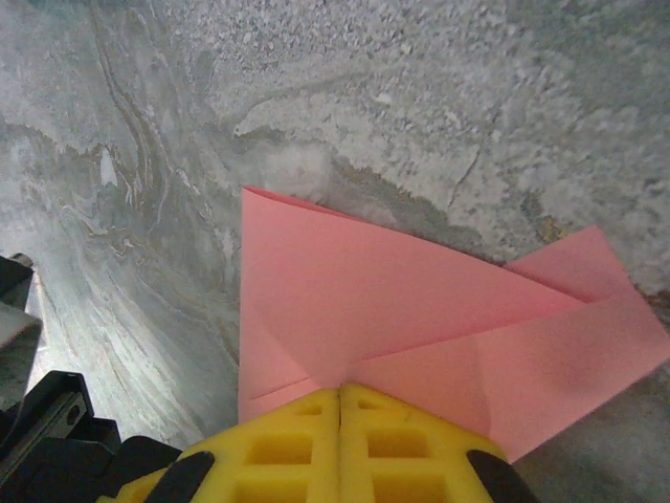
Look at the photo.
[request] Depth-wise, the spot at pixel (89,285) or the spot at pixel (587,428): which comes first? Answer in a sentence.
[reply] Of the spot at pixel (89,285) and the spot at pixel (587,428), the camera is closer to the spot at pixel (587,428).
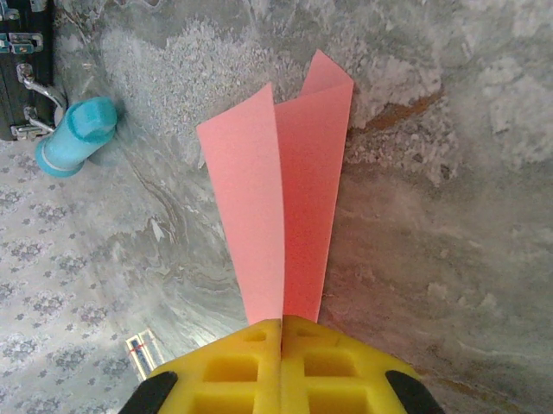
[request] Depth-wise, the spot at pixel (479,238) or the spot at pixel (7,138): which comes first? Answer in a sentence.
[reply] Of the spot at pixel (479,238) and the spot at pixel (7,138), the camera is closer to the spot at pixel (479,238).
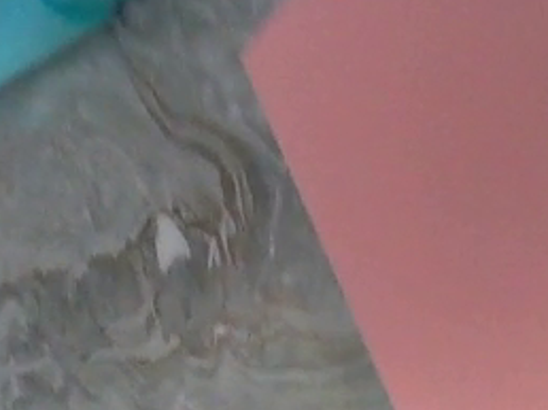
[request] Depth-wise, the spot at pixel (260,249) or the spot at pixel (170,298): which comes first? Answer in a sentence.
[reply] Of the spot at pixel (260,249) and the spot at pixel (170,298), the camera is closer to the spot at pixel (260,249).
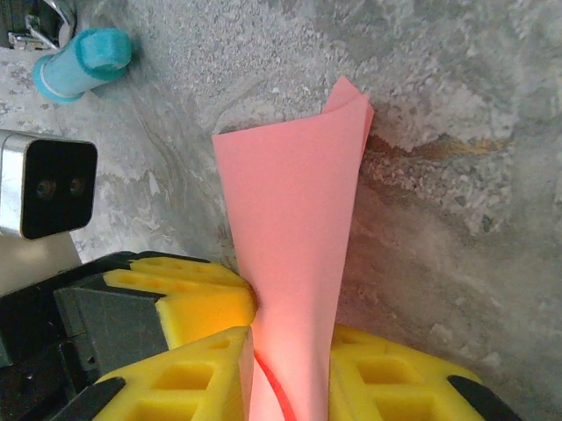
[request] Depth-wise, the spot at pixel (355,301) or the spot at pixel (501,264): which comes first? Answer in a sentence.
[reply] Of the spot at pixel (355,301) and the spot at pixel (501,264), the camera is closer to the spot at pixel (501,264).
